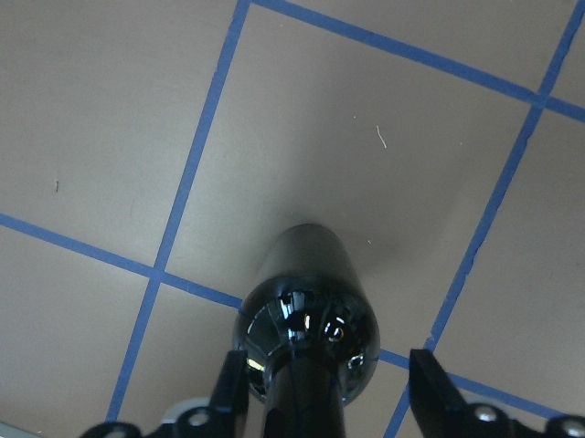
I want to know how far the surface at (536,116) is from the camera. From where the picture was taken, the surface at (536,116) is about 0.328 m away.
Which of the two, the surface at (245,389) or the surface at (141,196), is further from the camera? Of the surface at (245,389) and the surface at (141,196), the camera is farther from the surface at (141,196).
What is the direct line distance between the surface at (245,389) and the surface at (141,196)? Between the surface at (245,389) and the surface at (141,196), the distance is 0.251 m.
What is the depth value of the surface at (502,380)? The surface at (502,380) appears at a camera distance of 0.365 m.
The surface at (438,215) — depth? The surface at (438,215) lies at roughly 0.344 m from the camera.
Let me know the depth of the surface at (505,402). The surface at (505,402) appears at a camera distance of 0.368 m.
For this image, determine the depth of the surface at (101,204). In this image, the depth of the surface at (101,204) is roughly 0.357 m.
